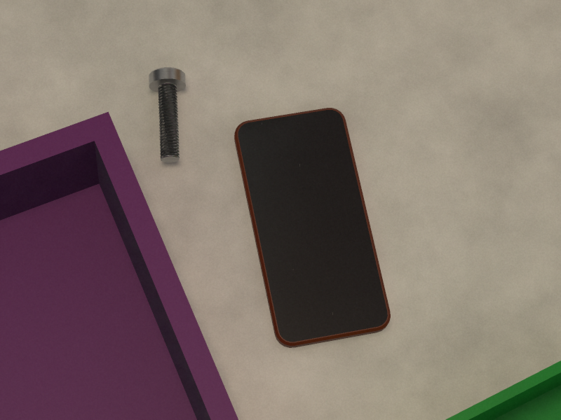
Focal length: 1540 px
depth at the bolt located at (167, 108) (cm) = 94.3
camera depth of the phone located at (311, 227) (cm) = 93.4
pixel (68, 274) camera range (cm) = 91.9
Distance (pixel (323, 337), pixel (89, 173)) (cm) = 17.0
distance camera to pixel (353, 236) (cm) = 93.4
